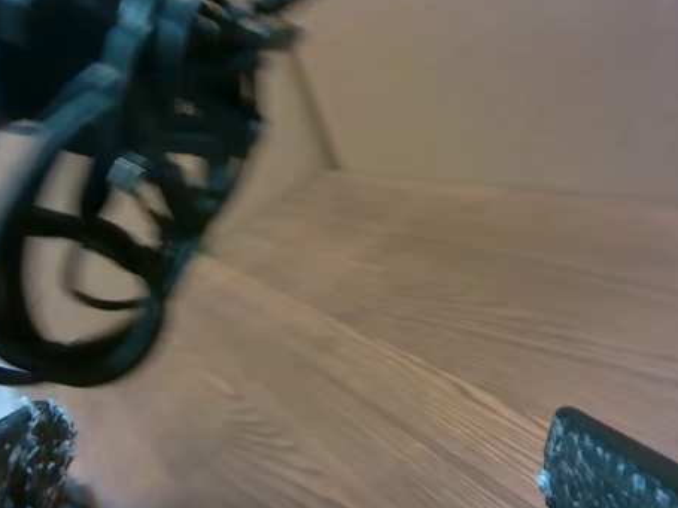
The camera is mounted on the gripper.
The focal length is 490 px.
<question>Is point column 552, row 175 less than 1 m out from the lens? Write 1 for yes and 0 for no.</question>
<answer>1</answer>
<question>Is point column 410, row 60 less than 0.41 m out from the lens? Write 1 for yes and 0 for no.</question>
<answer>0</answer>
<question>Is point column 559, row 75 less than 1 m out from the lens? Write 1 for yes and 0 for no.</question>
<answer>1</answer>
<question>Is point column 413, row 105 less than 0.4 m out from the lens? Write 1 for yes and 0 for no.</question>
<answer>0</answer>
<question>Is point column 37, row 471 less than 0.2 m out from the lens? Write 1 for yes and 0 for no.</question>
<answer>1</answer>
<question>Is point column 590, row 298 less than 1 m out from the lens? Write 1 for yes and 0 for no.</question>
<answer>1</answer>
